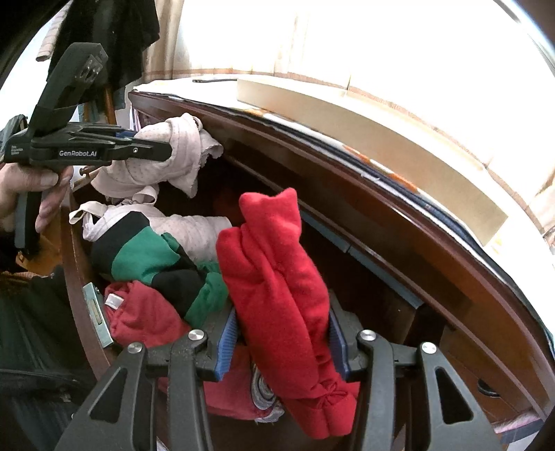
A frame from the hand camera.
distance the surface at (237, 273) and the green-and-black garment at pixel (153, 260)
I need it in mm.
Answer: About 76 millimetres
